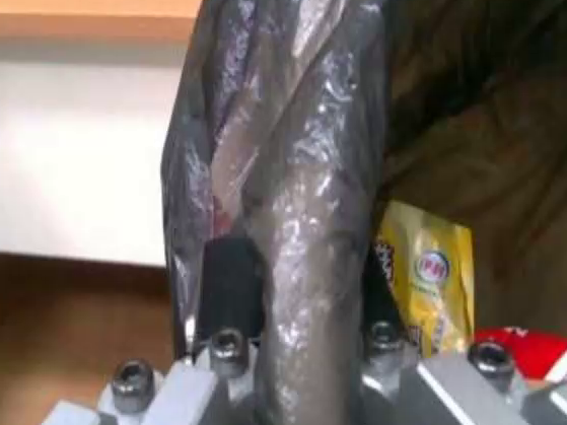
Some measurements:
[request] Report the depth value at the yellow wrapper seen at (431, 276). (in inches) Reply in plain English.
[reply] In camera coordinates, the yellow wrapper seen at (431, 276) has a depth of 10.5 inches.
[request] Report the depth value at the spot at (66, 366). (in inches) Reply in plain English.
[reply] In camera coordinates, the spot at (66, 366) has a depth of 23.1 inches.
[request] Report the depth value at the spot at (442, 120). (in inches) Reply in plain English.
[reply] In camera coordinates, the spot at (442, 120) has a depth of 9.6 inches.
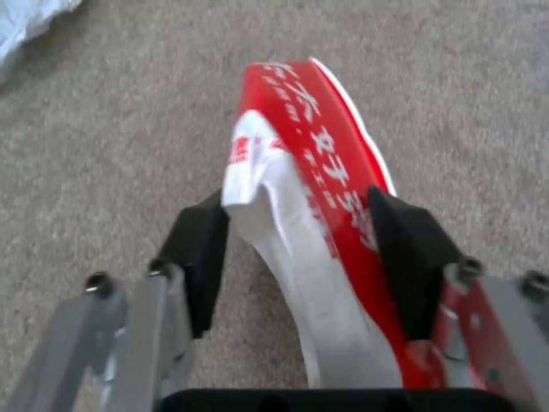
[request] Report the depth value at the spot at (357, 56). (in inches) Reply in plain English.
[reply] In camera coordinates, the spot at (357, 56) has a depth of 7.5 inches.
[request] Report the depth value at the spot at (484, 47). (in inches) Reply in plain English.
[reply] In camera coordinates, the spot at (484, 47) has a depth of 7.6 inches.
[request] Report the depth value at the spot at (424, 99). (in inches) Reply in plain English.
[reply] In camera coordinates, the spot at (424, 99) has a depth of 7.2 inches.
